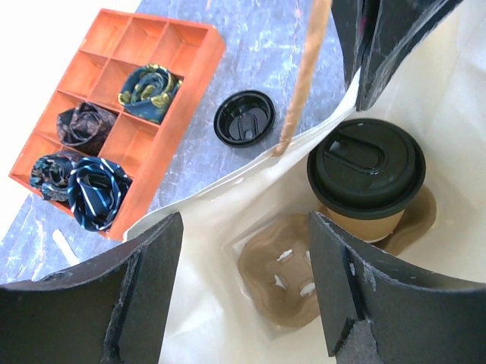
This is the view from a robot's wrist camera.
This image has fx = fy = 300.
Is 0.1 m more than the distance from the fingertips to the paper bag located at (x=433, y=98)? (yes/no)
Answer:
no
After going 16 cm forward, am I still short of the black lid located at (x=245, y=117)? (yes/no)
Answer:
yes
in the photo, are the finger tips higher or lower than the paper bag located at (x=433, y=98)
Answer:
lower
